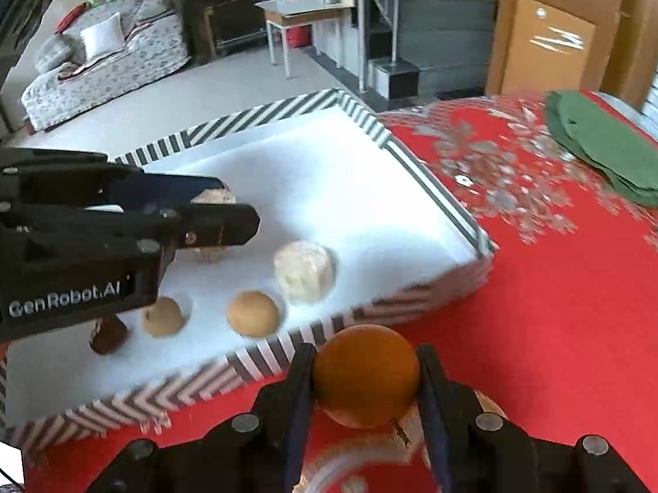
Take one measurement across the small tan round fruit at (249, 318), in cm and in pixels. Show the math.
Physical span ≈ 2.6 cm
Endpoints: (236, 332), (271, 297)
Span in the image = √((271 − 236)² + (332 − 297)²) = 49 px
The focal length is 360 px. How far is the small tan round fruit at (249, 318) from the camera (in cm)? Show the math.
Depth = focal length × physical span / span in the image = 360 × 2.6 / 49 = 19.1 cm
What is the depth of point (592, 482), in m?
0.051
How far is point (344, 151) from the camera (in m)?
0.296
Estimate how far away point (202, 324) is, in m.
0.196
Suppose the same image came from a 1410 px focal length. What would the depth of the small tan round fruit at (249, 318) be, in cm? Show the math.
Depth = focal length × physical span / span in the image = 1410 × 2.6 / 49 = 74.8 cm
